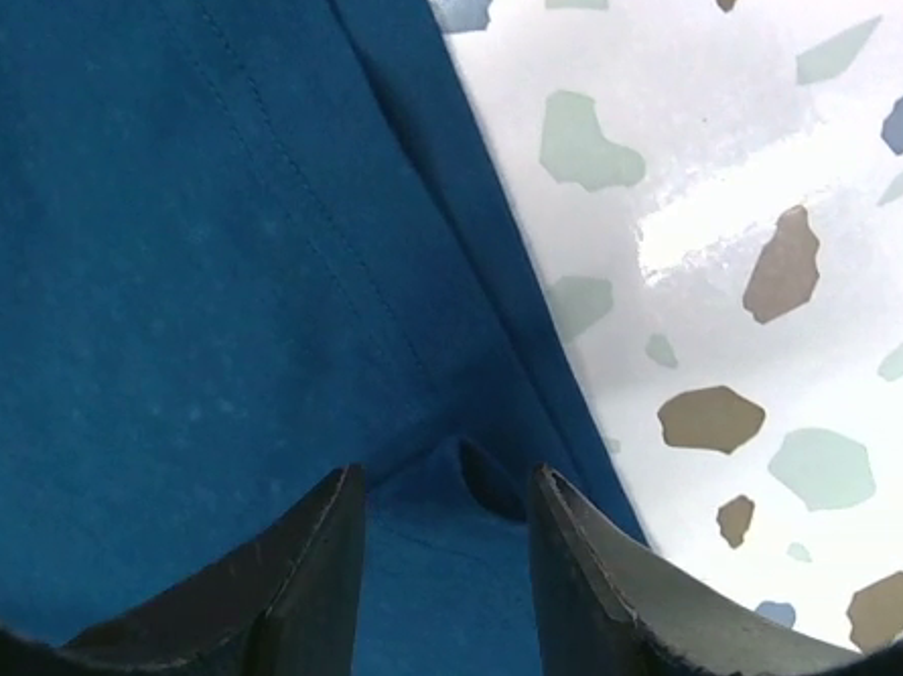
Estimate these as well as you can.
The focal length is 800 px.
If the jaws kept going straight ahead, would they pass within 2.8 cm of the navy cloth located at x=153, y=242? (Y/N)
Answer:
N
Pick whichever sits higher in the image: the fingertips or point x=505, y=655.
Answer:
the fingertips
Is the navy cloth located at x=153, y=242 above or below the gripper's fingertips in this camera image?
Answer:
above
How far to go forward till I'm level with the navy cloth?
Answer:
4.4 cm
